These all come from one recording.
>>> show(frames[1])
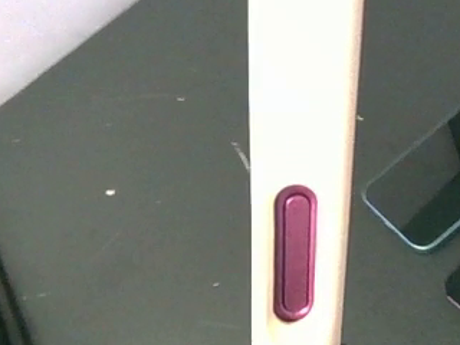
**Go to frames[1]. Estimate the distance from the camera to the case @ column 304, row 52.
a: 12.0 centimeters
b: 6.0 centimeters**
b

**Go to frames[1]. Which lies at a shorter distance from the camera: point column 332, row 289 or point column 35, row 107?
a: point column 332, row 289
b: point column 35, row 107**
a

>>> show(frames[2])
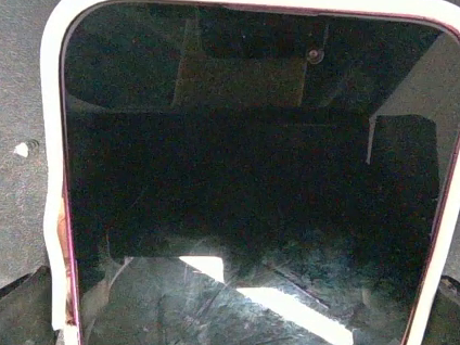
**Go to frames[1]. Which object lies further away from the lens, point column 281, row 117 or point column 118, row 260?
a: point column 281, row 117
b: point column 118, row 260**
b

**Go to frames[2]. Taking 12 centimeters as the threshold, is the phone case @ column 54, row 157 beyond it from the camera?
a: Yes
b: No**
b

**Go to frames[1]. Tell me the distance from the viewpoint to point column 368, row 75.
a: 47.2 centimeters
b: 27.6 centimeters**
a

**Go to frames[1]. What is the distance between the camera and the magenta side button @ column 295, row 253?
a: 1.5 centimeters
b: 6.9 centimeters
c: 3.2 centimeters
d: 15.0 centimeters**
b

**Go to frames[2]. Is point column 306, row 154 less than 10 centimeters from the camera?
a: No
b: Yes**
b

